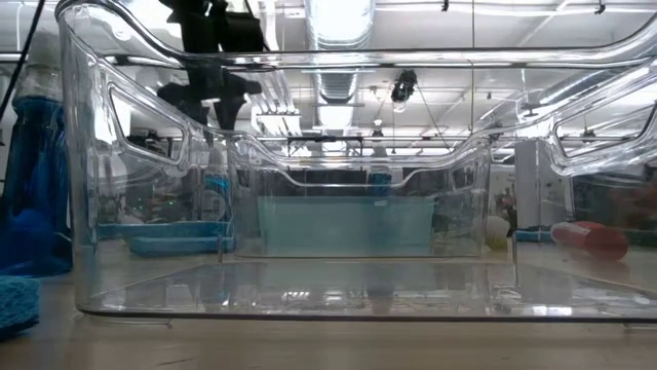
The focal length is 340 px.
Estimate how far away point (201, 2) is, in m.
0.544
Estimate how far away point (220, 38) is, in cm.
58.3
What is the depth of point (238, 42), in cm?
57.5
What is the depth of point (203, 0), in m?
0.541
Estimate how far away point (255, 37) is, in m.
0.586
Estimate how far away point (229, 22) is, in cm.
56.0
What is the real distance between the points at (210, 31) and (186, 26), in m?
0.037
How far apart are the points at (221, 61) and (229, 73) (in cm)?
2.4
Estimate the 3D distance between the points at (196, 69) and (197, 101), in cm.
6.6
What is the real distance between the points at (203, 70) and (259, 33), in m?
0.122
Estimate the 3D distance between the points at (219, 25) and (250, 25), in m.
0.054
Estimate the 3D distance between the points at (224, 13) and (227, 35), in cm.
3.5
